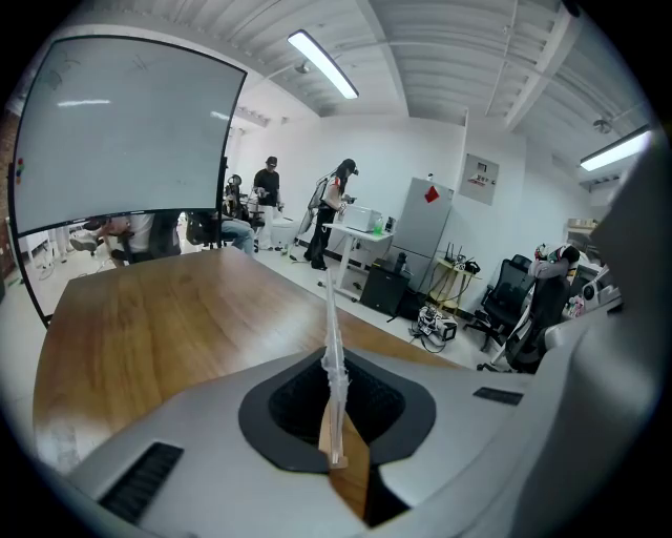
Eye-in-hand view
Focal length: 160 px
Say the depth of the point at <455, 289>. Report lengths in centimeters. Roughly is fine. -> Maybe 197 cm.
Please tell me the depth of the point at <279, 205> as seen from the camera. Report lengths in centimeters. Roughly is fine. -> The depth is 279 cm.
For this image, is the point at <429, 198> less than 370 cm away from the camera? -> Yes.
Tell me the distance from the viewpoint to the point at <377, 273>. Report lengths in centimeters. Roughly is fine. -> Depth: 164 cm.
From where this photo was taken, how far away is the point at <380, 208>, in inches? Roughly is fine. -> It's 97 in away.
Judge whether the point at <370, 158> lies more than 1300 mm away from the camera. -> Yes.
